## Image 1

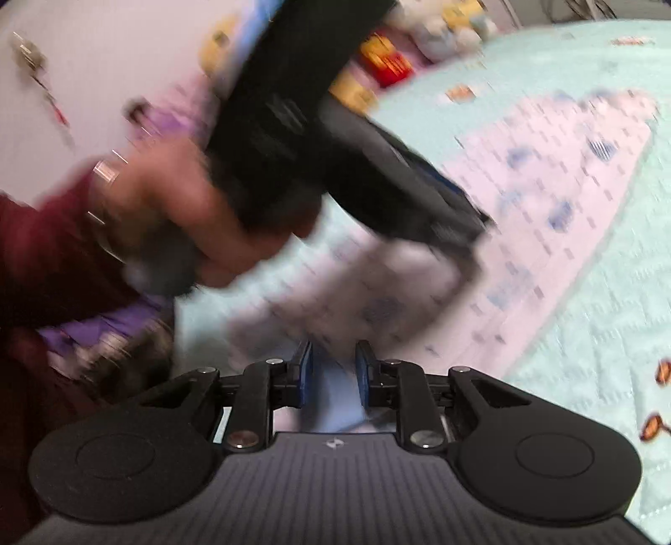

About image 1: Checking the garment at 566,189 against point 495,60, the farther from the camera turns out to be point 495,60.
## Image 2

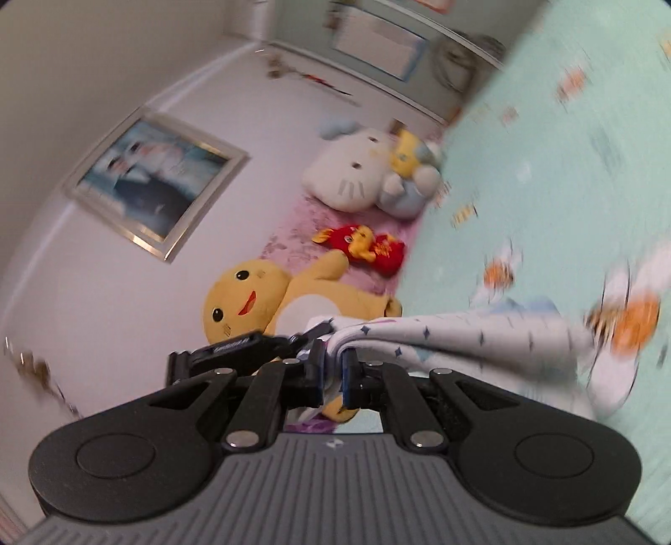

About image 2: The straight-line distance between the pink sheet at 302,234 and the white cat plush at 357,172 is 35 cm.
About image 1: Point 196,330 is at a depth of 33 cm.
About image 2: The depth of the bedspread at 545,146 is 45 cm.
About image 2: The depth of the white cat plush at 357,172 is 124 cm.
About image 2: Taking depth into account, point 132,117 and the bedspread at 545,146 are 214 cm apart.
